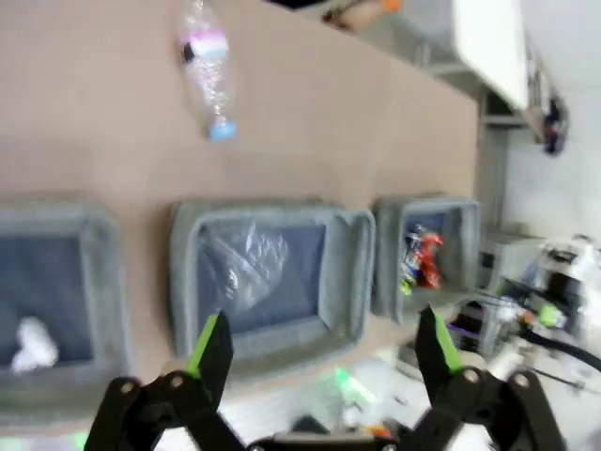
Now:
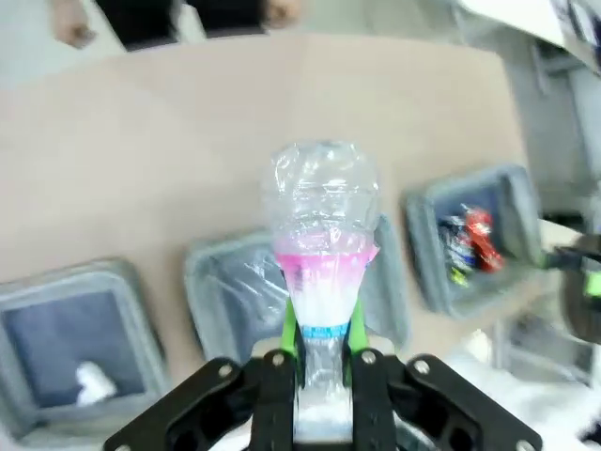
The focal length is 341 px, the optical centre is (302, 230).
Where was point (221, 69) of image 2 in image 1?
[255, 31]
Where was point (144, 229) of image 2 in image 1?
[132, 173]
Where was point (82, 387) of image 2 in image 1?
[20, 347]
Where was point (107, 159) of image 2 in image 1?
[113, 83]
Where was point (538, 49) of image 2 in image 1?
[487, 101]
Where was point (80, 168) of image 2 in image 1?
[78, 84]
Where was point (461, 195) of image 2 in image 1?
[419, 216]
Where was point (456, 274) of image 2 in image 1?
[404, 285]
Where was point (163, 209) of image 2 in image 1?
[159, 157]
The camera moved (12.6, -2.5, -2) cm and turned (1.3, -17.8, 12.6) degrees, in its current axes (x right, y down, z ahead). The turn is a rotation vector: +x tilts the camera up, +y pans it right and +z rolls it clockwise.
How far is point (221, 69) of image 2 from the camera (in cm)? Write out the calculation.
In image 1: (255, 31)
Lens distortion: too large to triangulate
Estimated depth ≈ 44.6 cm
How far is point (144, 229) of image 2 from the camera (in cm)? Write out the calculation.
In image 1: (132, 173)
Lens distortion: too large to triangulate
Estimated depth ≈ 42.4 cm
